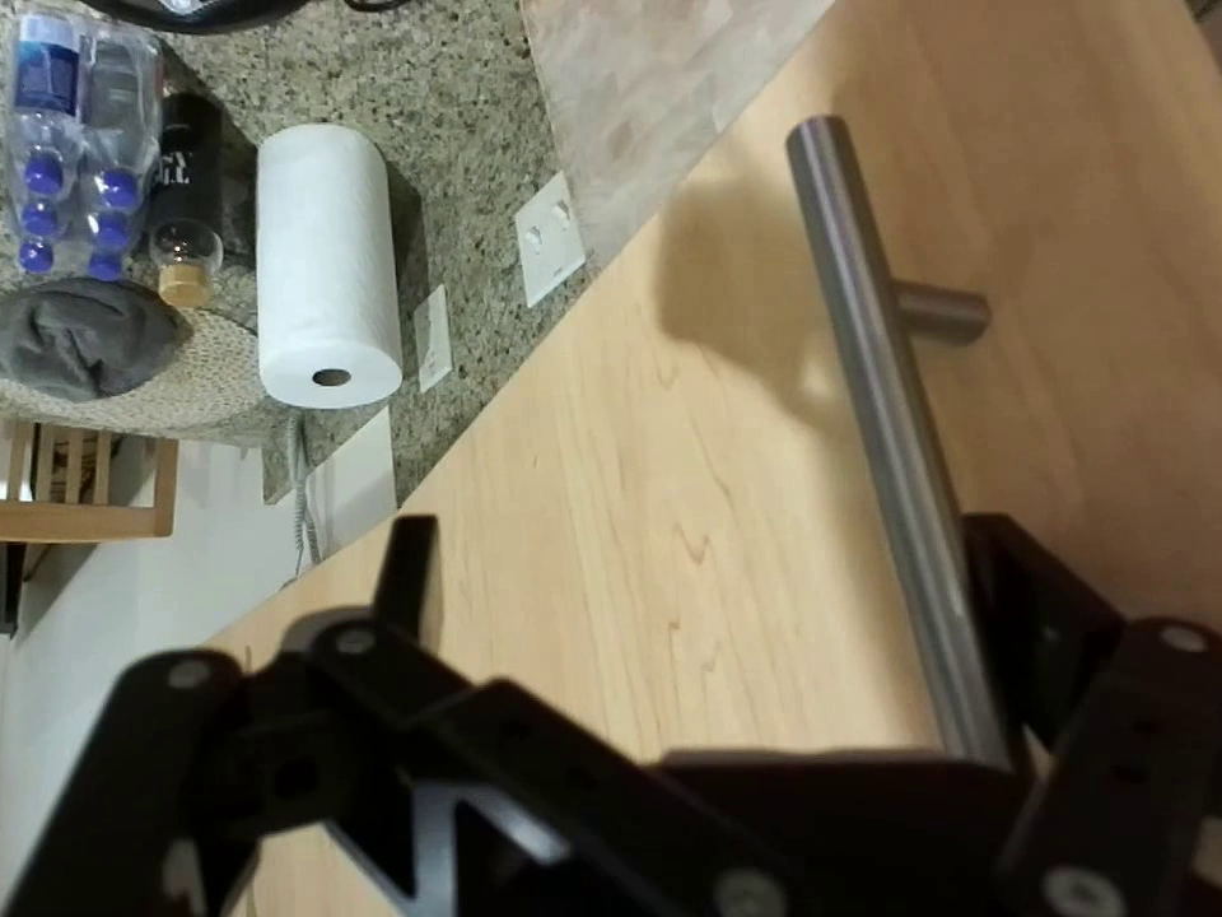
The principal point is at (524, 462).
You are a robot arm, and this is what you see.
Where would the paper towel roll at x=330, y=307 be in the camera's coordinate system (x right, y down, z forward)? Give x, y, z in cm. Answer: [-20.3, -15.9, 97.3]
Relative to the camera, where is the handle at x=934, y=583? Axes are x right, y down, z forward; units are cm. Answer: [6.2, 1.9, 14.0]
